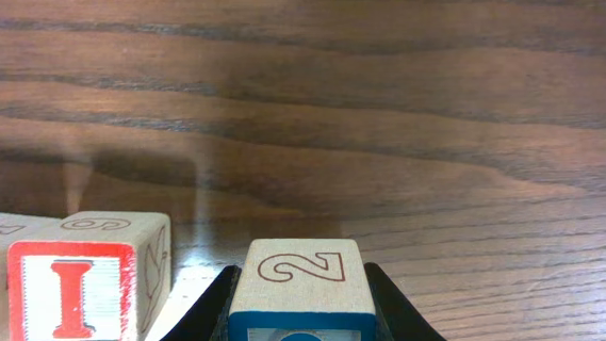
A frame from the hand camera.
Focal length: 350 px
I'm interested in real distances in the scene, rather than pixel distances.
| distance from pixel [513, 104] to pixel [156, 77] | 5 inches |
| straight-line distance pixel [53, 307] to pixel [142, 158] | 2 inches |
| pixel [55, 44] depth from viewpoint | 4 inches |
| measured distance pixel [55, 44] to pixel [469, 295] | 6 inches |
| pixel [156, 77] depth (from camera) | 4 inches |
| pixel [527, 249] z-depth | 5 inches |
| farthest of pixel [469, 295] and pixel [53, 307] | Pixel [469, 295] |
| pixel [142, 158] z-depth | 4 inches |
